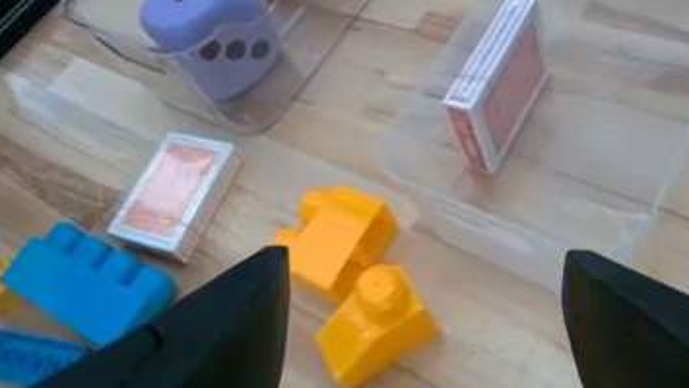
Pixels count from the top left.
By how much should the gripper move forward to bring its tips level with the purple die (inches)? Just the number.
14.6

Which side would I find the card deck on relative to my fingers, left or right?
right

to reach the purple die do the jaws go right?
No.

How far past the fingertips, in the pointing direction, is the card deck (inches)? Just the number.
10.5

